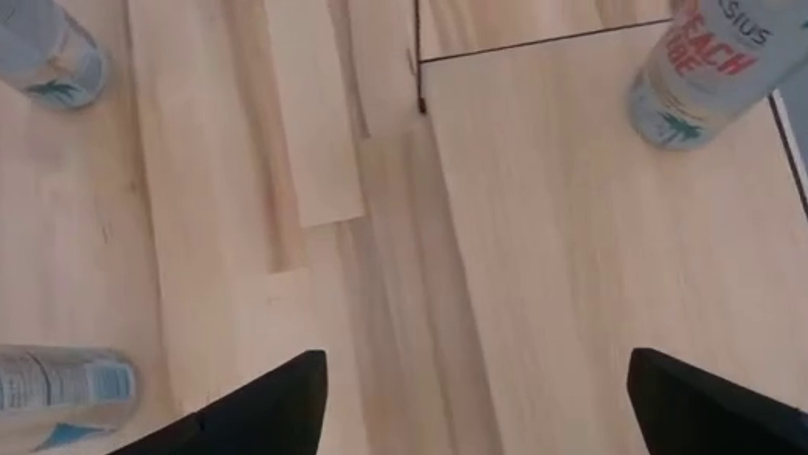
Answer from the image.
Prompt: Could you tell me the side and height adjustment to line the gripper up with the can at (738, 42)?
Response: right by 11.0 centimetres, up by 7.5 centimetres

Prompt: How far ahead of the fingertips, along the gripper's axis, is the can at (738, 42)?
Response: roughly 12.5 centimetres

